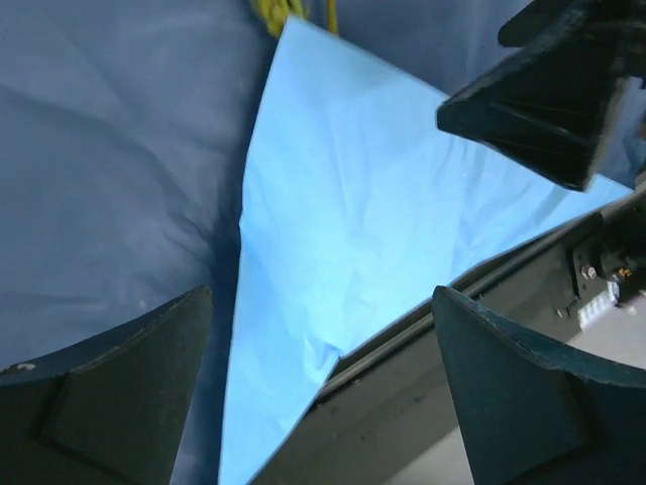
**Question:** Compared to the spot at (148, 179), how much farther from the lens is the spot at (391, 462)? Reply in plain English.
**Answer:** The spot at (391, 462) is 14.4 centimetres farther back.

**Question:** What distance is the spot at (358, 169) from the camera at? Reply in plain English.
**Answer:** Estimated at 28.2 centimetres.

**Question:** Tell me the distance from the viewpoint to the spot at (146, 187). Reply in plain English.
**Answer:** Somewhere near 25.5 centimetres.

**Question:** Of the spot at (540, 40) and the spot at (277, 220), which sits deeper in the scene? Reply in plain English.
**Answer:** It's the spot at (277, 220).

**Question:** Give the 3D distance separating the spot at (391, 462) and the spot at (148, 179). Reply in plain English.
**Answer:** approx 34.8 centimetres

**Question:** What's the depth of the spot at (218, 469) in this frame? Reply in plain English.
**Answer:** 32.4 centimetres or so.

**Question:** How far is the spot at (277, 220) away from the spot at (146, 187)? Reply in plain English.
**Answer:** Somewhere around 8.6 centimetres.

